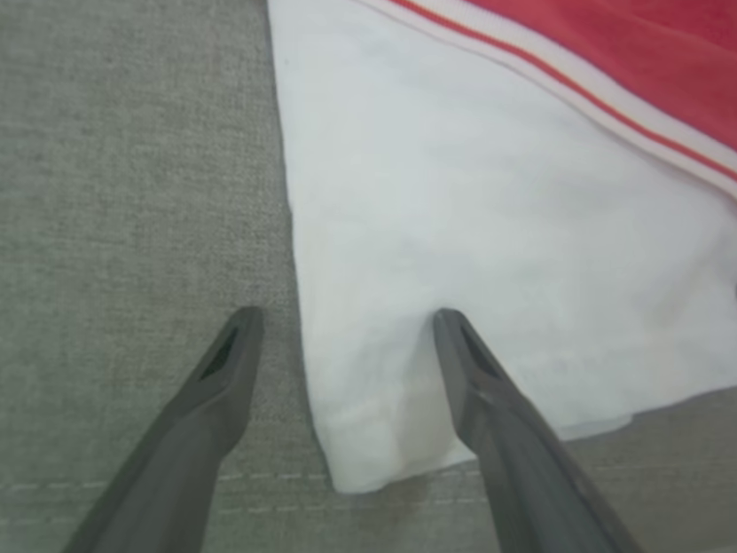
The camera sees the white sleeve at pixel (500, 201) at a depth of 12.1 centimeters.
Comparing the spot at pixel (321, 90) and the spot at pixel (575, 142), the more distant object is the spot at pixel (575, 142).
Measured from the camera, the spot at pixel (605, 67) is 13.3 centimeters away.
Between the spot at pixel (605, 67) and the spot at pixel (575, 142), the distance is 2.6 centimeters.
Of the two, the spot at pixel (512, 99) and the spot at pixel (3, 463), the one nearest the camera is the spot at pixel (3, 463).
